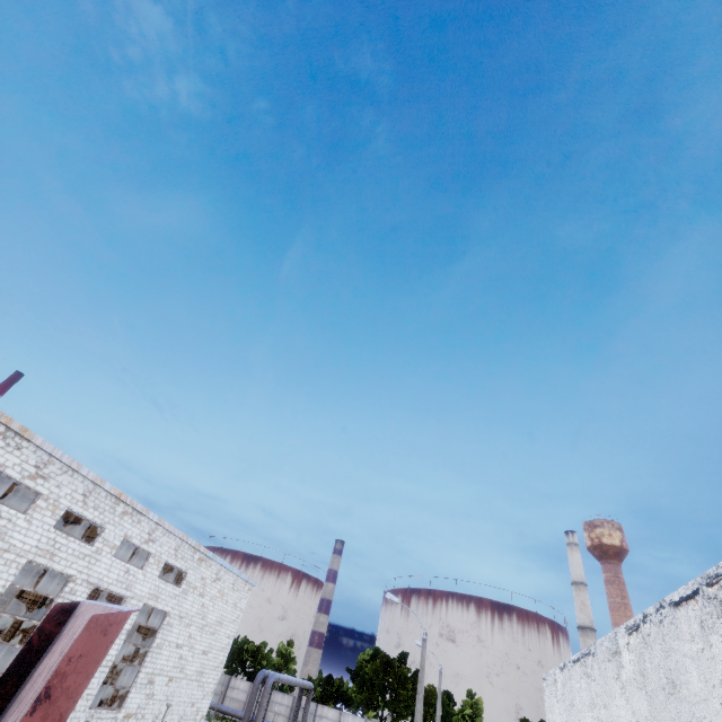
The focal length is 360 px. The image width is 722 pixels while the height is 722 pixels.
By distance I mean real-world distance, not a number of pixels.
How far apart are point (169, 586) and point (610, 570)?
81579 mm

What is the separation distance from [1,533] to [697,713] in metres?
24.0

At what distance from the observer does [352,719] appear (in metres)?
40.0

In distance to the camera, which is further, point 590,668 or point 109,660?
point 109,660

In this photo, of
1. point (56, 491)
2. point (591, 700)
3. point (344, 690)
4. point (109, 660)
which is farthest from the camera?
point (344, 690)

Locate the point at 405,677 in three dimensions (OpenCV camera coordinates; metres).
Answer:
(5.17, 36.73, 41.91)

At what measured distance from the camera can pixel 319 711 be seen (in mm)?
41031

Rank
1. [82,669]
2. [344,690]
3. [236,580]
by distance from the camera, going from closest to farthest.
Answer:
[82,669]
[236,580]
[344,690]

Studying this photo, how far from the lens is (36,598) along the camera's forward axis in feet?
95.3

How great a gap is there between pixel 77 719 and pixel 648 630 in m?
28.4

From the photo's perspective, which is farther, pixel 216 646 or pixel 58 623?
pixel 216 646

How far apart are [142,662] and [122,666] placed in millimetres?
2272

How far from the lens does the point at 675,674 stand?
5.81 m

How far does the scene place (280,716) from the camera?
41.3 metres

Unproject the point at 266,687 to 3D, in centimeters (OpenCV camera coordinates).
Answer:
(-787, 2730, 3017)

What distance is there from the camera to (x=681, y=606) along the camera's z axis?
18.6ft

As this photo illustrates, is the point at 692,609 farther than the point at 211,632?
No

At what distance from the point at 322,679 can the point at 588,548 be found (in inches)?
2385

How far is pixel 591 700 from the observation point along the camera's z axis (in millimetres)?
9672

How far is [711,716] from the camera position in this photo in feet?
16.2

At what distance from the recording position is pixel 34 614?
28344 mm

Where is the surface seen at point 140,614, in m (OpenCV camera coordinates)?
(-16.52, 18.98, 27.05)

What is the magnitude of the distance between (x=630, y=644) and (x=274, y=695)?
2016 inches
